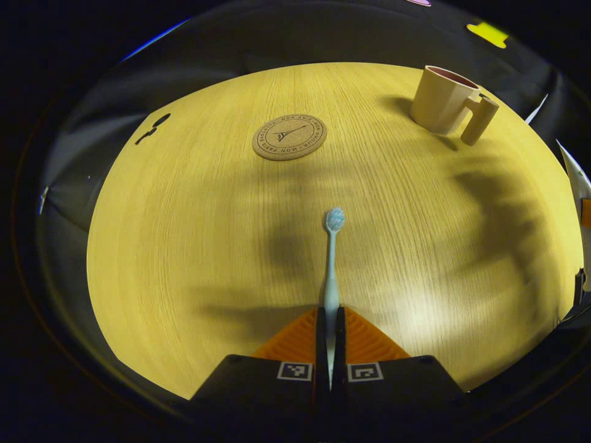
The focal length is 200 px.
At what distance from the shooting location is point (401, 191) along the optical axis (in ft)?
0.540

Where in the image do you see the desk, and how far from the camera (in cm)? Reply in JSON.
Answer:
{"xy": [198, 234], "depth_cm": 18.3}

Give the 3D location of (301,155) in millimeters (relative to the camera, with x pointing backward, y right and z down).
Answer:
(-199, 5, -79)

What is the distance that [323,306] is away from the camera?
0.456 feet

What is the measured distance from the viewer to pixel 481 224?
134 millimetres

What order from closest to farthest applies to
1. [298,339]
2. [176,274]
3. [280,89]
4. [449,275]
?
[298,339], [449,275], [176,274], [280,89]

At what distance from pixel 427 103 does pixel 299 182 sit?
0.640 ft

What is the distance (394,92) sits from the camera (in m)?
0.233

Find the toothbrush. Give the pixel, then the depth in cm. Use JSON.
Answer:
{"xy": [330, 265], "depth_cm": 14.8}

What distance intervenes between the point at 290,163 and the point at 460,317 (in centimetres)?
24.0

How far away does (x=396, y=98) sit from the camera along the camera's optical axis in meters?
0.225

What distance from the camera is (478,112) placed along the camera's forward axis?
0.349 feet

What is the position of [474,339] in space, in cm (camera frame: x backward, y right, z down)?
(-9.2, 16.0, 13.0)

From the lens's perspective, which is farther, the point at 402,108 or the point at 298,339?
the point at 402,108

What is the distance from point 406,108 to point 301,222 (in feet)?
0.818

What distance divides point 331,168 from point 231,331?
19.8 centimetres

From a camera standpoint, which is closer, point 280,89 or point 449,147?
point 449,147

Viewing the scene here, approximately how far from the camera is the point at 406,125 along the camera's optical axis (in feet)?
0.652

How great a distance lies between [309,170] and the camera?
0.190m
